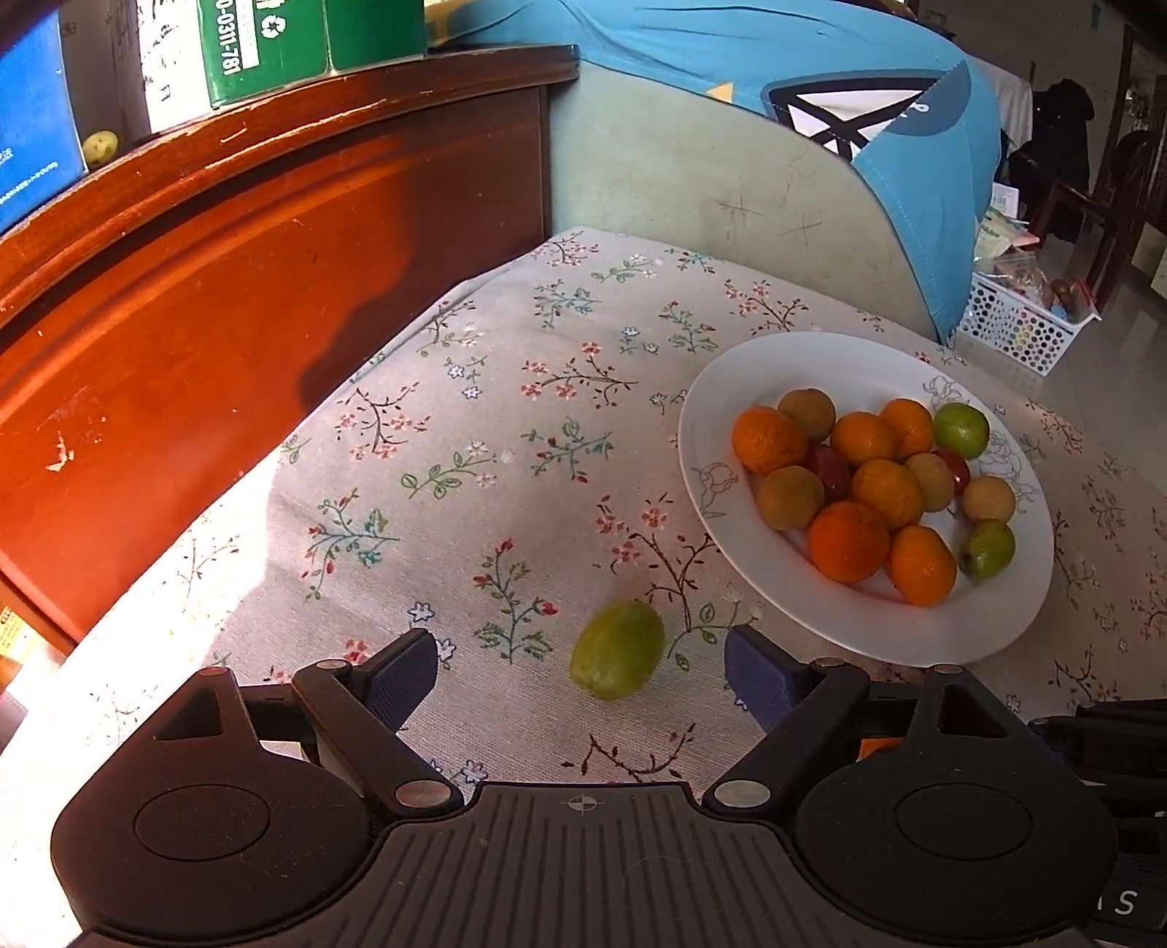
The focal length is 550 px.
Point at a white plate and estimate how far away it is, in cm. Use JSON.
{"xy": [974, 623], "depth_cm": 17.8}
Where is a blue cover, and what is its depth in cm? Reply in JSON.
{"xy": [930, 169], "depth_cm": 23.4}
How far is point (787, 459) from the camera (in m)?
0.214
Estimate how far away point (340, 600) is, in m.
0.199
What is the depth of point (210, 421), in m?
0.220
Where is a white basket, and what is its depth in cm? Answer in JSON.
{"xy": [1011, 324], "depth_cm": 87.2}
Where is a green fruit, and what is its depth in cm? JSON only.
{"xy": [618, 650], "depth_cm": 16.7}
